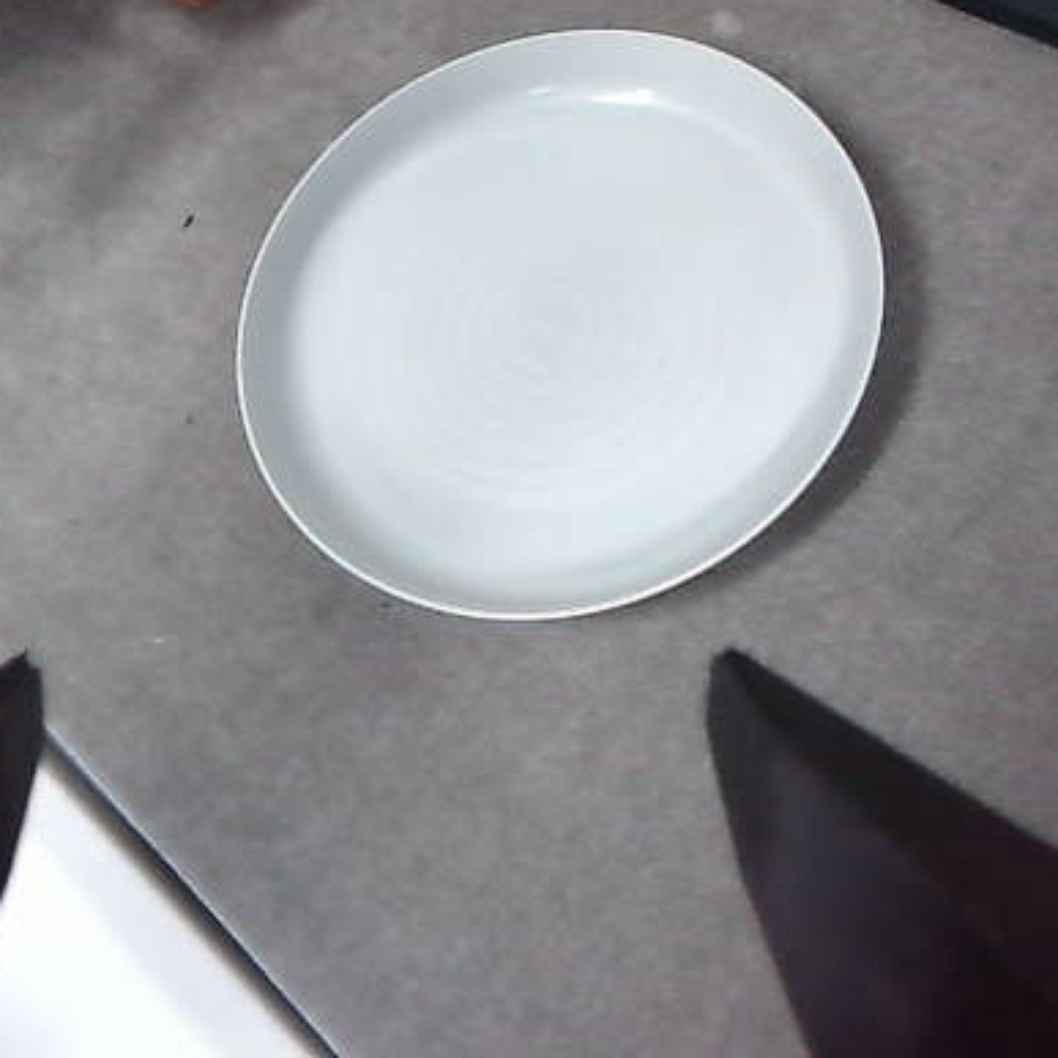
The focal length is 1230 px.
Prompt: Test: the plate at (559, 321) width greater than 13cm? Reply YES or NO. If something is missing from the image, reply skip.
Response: YES

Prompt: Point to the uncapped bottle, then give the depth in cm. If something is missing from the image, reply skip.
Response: skip

